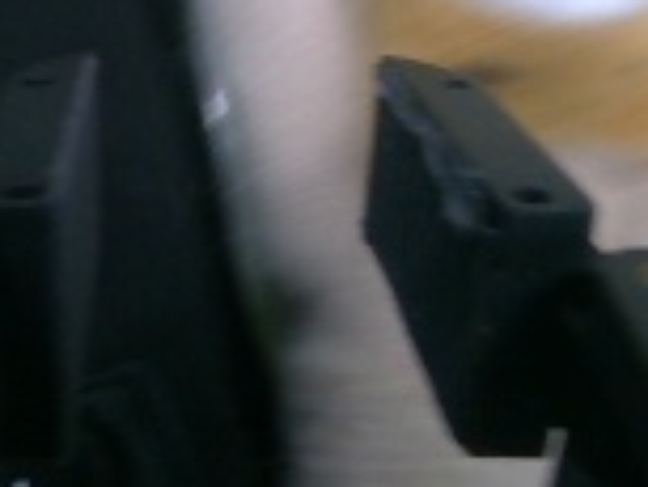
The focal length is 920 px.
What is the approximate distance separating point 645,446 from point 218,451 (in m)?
0.073

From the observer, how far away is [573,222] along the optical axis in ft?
0.268

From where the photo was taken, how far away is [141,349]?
0.129 meters

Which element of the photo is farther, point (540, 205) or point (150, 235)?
point (150, 235)

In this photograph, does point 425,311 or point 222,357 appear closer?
point 425,311

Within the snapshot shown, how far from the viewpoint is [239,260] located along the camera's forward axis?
5.57 inches

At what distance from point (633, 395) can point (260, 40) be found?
88mm

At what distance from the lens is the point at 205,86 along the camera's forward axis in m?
0.145

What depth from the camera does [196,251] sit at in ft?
0.442

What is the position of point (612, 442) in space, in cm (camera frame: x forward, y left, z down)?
(7.5, -2.1, 1.5)

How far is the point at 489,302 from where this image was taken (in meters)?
0.084

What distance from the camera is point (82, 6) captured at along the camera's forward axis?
13.7cm

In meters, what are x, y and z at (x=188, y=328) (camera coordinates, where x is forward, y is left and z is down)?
(0.131, 0.020, 0.012)

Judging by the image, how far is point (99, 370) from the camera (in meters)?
0.127

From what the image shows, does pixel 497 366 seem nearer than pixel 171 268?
Yes

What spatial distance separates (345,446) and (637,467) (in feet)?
0.190

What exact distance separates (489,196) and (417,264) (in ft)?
0.050

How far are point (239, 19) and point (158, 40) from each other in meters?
0.013

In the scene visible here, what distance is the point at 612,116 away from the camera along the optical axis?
0.440 ft

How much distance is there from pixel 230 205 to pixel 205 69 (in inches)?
0.88

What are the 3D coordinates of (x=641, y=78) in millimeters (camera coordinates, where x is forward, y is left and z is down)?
(140, -45, -24)
